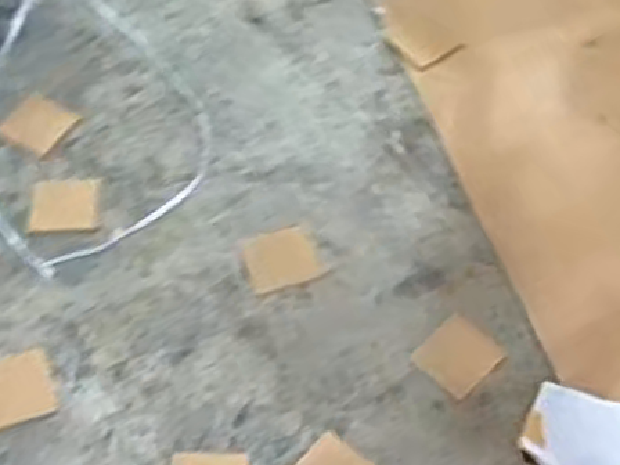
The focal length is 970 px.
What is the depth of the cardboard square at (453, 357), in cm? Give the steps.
Opposite edges: (484, 331), (435, 383)
Real size ≈ 6.7 cm
Size in pixels = √((484 - 435)² + (383 - 331)²) = 71 px
Depth = focal length · real size / size in pixels = 970 · 6.7 / 71 = 91.5 cm
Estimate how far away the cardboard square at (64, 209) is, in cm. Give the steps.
Opposite edges: (30, 206), (99, 206)
Real size ≈ 7.1 cm
Size in pixels = 99 - 30 = 69 px
Depth = focal length · real size / size in pixels = 970 · 7.1 / 69 = 99.8 cm
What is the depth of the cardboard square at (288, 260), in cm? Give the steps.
Opposite edges: (244, 271), (319, 251)
Real size ≈ 7.8 cm
Size in pixels = √((319 - 244)² + (271 - 251)²) = 78 px
Depth = focal length · real size / size in pixels = 970 · 7.8 / 78 = 97.0 cm
